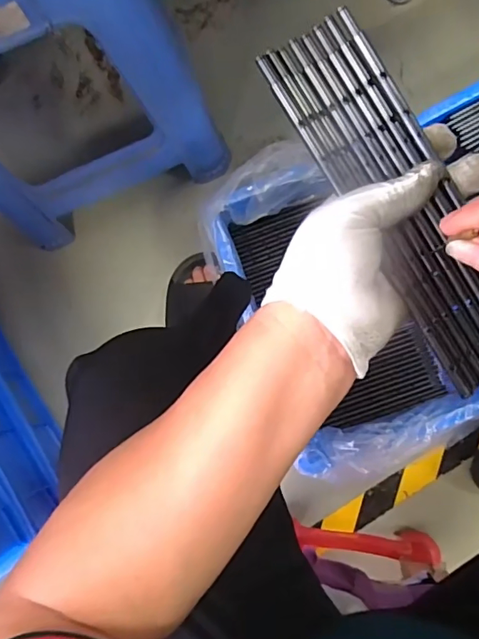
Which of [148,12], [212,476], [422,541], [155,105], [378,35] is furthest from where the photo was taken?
[378,35]

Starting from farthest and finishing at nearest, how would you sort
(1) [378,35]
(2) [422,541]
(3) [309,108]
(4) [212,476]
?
(1) [378,35] → (2) [422,541] → (3) [309,108] → (4) [212,476]

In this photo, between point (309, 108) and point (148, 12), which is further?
point (148, 12)

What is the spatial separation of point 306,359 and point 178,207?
62.5 centimetres

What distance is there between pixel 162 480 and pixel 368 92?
23.9 centimetres

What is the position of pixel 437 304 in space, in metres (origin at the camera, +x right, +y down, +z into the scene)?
(0.117, -0.009, 0.277)

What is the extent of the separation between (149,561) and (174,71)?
527mm

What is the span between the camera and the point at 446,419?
2.084 feet

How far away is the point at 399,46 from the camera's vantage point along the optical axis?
798mm

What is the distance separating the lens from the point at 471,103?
68.2 cm

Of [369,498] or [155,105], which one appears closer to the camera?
[155,105]

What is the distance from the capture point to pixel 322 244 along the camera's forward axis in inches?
9.59

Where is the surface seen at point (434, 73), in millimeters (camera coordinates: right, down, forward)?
(323, -401, 773)

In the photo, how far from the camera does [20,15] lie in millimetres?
438

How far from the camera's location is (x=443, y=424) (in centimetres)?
63.2

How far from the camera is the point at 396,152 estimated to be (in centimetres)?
27.3

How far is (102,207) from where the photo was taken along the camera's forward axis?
82.2 cm

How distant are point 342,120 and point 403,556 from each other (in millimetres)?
594

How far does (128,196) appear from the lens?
812 mm

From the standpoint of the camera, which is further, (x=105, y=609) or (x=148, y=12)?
(x=148, y=12)

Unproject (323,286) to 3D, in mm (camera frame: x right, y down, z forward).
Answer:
(43, -16, 238)

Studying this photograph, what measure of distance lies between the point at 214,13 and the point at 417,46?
349mm

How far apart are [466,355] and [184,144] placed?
531mm
